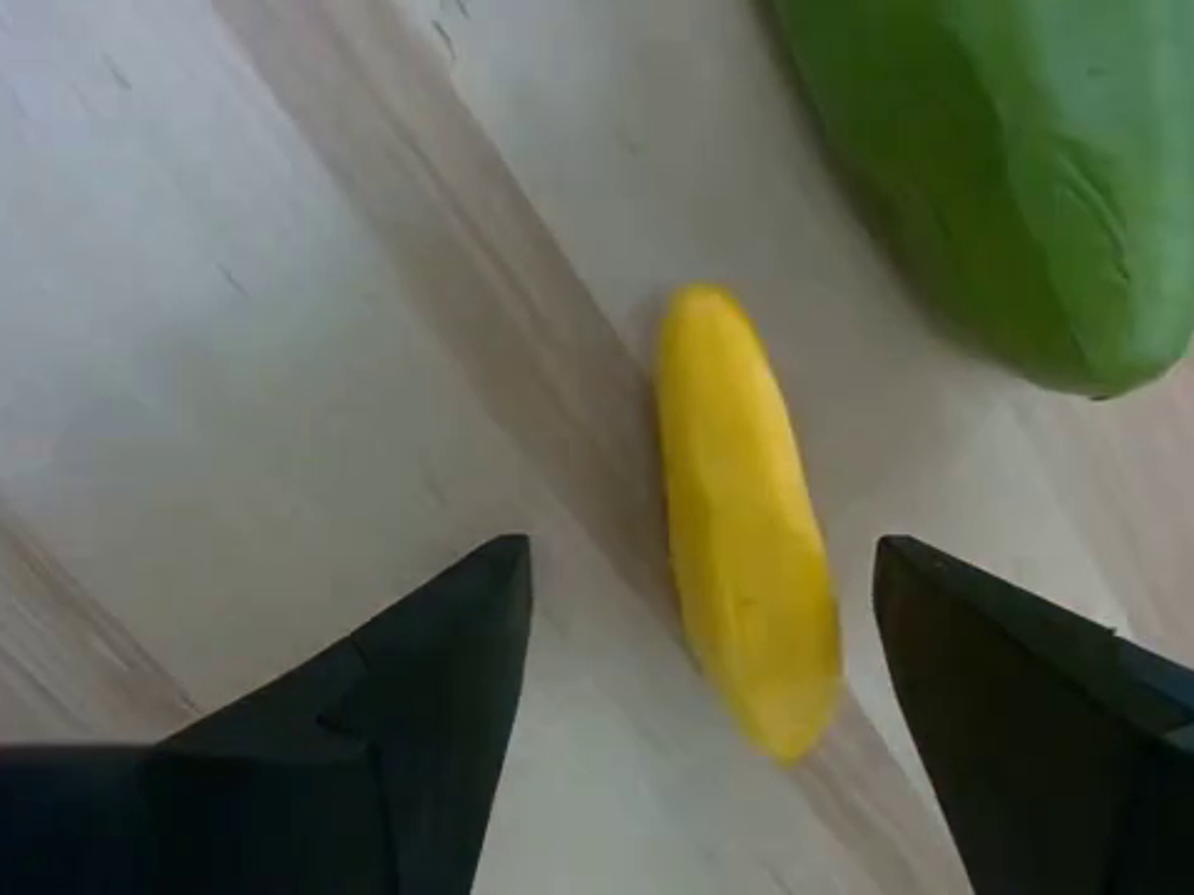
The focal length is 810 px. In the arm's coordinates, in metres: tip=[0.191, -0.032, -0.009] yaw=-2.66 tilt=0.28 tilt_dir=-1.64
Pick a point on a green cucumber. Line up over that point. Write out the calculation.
Green cucumber: at (1011, 172)
Spot straight below the gripper: (720, 578)
Gap right in the image: about 0.025 m
Gap up in the image: about 0.050 m
Image right, in the arm's axes = (cos(yaw), sin(yaw)) = (cos(-2.66), sin(-2.66)) = (-0.886, -0.463)
Image up, in the arm's axes = (-sin(yaw), cos(yaw)) = (0.463, -0.886)
Move = gap right * image right + gap up * image up = 0.025 * (-0.886, -0.463) + 0.050 * (0.463, -0.886) = (0.001, -0.056) m
Goal = tip + move = (0.191, -0.032) + (0.001, -0.056) = (0.192, -0.088) m
Distance to move = sqrt(0.001^2 + (-0.056)^2) = 0.056 m
Lined up already (within 0.02 m)? 0.056 >= 0.02, so no
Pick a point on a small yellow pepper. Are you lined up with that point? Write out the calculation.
Small yellow pepper: at (742, 518)
Spot straight below the gripper: (720, 578)
Gap right in the image: about 0.001 m
Gap up in the image: about 0.010 m
Image right, in the arm's axes = (cos(yaw), sin(yaw)) = (cos(-2.66), sin(-2.66)) = (-0.886, -0.463)
Image up, in the arm's axes = (-sin(yaw), cos(yaw)) = (0.463, -0.886)
Move = gap right * image right + gap up * image up = 0.001 * (-0.886, -0.463) + 0.010 * (0.463, -0.886) = (0.004, -0.009) m
Goal = tip + move = (0.191, -0.032) + (0.004, -0.009) = (0.195, -0.041) m
Distance to move = sqrt(0.004^2 + (-0.009)^2) = 0.010 m
Lined up (within 0.02 m)? 0.010 < 0.02, so yes
